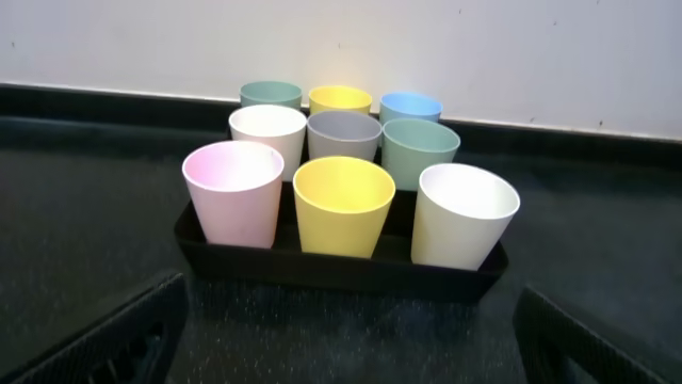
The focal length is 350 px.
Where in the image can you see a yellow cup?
[343, 203]

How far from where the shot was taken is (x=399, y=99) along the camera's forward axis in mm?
428

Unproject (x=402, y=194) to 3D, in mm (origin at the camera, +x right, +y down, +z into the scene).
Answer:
(65, 2, 324)

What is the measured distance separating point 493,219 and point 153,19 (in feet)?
1.448

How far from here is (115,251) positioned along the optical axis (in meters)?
0.298

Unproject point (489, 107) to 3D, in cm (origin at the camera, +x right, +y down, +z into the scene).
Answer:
(21.0, -11.6, 46.3)

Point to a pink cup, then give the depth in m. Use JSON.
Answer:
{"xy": [231, 192], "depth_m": 0.240}

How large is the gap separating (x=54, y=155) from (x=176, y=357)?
337 millimetres

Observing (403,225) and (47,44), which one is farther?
(47,44)

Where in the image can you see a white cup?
(463, 213)

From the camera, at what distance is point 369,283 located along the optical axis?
0.912 ft

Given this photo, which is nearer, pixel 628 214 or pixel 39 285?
pixel 39 285

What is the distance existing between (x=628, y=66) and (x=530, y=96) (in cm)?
12.0

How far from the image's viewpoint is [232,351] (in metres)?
0.234

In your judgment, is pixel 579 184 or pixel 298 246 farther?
pixel 579 184

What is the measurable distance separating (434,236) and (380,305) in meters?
0.071

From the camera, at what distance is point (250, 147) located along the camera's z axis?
0.958ft

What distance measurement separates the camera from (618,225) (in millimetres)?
386

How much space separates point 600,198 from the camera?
43.1 cm

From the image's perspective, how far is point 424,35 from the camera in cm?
42.1
